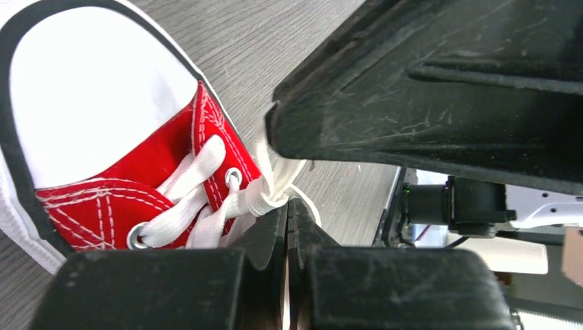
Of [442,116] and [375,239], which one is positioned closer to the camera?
[442,116]

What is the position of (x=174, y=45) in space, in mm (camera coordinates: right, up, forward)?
(-43, 45, 109)

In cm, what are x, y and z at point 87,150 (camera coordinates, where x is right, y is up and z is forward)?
(-5.6, 0.4, 8.1)

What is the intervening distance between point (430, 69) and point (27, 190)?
3.94 inches

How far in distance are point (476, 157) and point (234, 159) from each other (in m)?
0.090

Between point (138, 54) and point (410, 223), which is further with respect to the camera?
point (410, 223)

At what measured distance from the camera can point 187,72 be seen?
113 millimetres

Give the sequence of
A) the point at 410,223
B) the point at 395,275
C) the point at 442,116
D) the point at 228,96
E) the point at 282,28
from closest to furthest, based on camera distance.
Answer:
the point at 395,275
the point at 442,116
the point at 228,96
the point at 282,28
the point at 410,223

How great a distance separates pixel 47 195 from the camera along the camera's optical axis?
0.076 m

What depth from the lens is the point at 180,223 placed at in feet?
0.333

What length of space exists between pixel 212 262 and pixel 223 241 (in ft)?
0.287

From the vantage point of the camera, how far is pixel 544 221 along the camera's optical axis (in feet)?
1.113

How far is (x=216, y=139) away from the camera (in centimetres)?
11.9

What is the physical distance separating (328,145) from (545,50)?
0.163 ft

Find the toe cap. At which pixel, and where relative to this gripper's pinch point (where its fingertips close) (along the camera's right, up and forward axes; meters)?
[89,89], offset (-0.052, 0.039, -0.068)

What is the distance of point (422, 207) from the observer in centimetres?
44.2

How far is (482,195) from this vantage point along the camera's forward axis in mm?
386

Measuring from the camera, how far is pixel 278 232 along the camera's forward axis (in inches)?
3.77
